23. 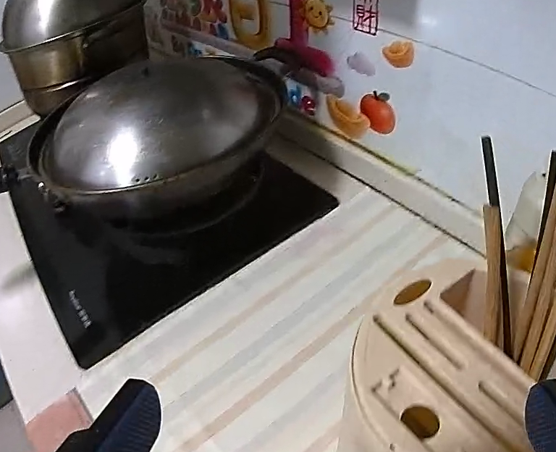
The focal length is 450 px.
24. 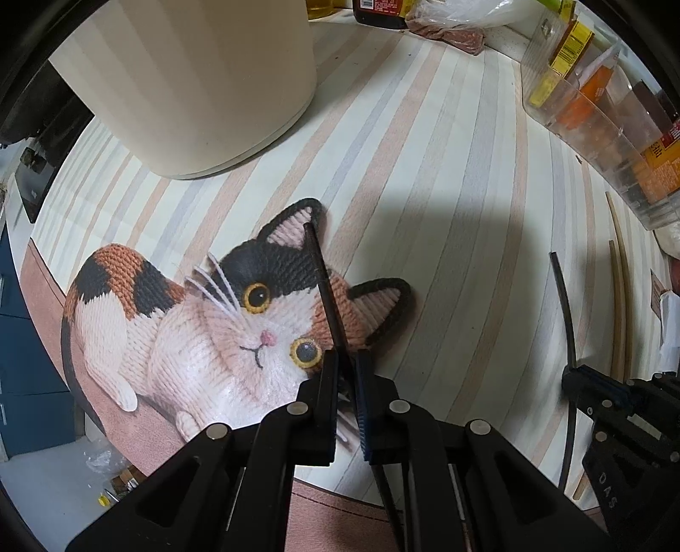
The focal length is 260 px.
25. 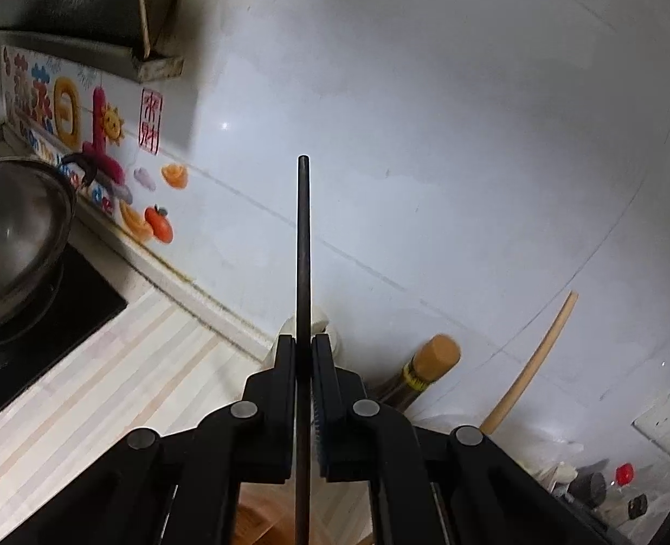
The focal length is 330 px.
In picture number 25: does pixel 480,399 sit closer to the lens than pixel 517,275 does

no

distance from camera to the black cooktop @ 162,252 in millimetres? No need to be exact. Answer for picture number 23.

546 millimeters

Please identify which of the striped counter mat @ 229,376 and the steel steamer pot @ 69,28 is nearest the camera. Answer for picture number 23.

the striped counter mat

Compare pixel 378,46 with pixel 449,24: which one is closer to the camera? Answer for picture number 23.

pixel 449,24

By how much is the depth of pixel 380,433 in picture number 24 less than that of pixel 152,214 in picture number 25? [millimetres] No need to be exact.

348 millimeters

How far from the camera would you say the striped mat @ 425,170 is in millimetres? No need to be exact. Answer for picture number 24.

147 millimeters

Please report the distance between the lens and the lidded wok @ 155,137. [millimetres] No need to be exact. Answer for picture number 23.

478 millimeters

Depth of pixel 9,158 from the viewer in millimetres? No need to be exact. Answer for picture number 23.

789 millimeters

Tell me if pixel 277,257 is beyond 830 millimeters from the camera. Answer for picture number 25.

no

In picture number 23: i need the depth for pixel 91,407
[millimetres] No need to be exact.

404 millimeters

